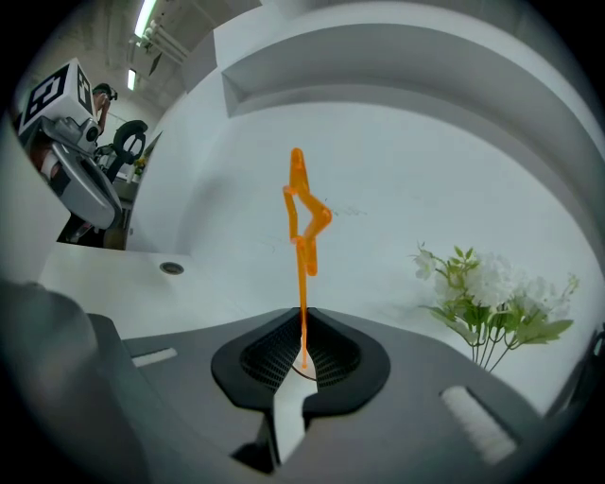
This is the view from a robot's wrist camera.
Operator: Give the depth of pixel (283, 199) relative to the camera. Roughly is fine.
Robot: 29 cm
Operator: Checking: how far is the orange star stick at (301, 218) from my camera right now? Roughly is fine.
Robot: 27 cm
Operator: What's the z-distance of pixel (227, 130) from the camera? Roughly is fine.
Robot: 45 cm
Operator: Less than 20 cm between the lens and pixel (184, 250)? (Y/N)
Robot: N
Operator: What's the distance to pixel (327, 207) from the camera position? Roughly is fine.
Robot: 25 cm
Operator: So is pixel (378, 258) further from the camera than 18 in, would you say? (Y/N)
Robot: N
